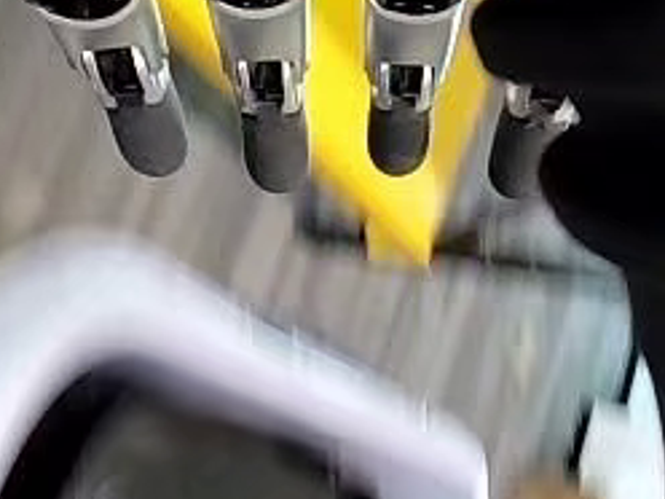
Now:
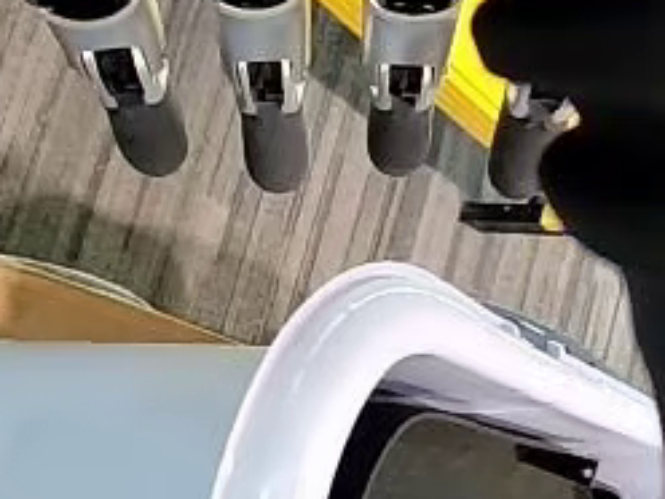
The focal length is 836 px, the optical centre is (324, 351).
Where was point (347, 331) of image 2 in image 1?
[23, 329]
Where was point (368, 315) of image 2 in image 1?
[50, 315]
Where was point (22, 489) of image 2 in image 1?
out of view
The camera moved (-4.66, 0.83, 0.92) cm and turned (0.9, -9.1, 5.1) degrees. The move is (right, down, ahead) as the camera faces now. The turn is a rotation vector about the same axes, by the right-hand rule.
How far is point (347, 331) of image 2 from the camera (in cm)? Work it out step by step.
In image 1: (23, 329)
Lens distortion: small
Corrected for the turn = (23, 329) rotated by (-0.9, 9.1, -5.1) degrees = (166, 363)
Parallax in x = 166 - 347 = -181 px
Pixels from centre = 166 - 324 = -158 px
Depth = (focal length * move right - pixels from centre * move ahead) / parallax = (836 * (-4.66) - (-158) * 0.92) / (-181) = (-3895.76 - (-145.36)) / (-181) = -3750.4 / (-181) = 20.7 cm
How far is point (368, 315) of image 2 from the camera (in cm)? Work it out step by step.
In image 1: (50, 315)
Lens distortion: small
Corrected for the turn = (50, 315) rotated by (-0.9, 9.1, -5.1) degrees = (189, 347)
Parallax in x = 189 - 368 = -179 px
Pixels from centre = 189 - 324 = -135 px
Depth = (focal length * move right - pixels from centre * move ahead) / parallax = (836 * (-4.66) - (-135) * 0.92) / (-179) = (-3895.76 - (-124.2)) / (-179) = -3771.56 / (-179) = 21.1 cm
